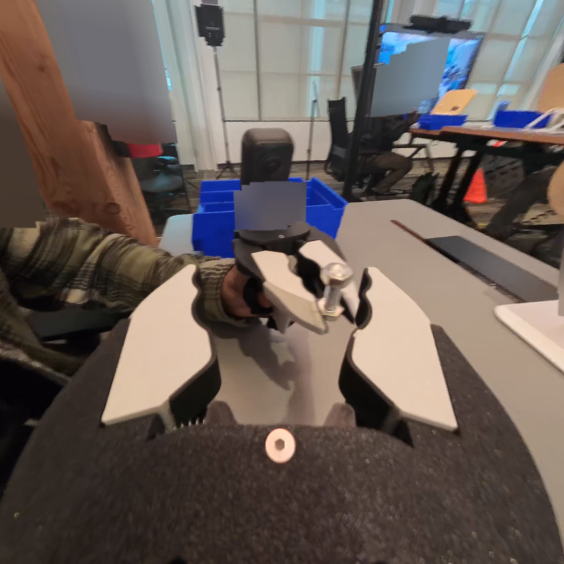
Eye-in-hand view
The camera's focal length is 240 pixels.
Please tell me the depth of the surface at column 37, row 143 as seen from the camera. [m]
Answer: The depth is 0.52 m.
Tell me the distance between the camera and the surface at column 278, row 9. [m]
Answer: 3.71 m.
What's the camera depth reading for the surface at column 527, row 544, in m?
Answer: 0.04 m, roughly.
Please tell me the depth of the surface at column 384, row 278 as seen from the camera. [m]
Answer: It's roughly 0.11 m from the lens.
Find the distance between the surface at column 185, row 116 and the camera. [m]
Answer: Around 3.87 m.
Let me know the depth of the surface at column 508, row 83. [m]
Answer: Looks like 4.89 m.
What depth would a depth sensor at the camera report for the surface at column 392, row 17, in m?
Answer: About 3.98 m from the camera.
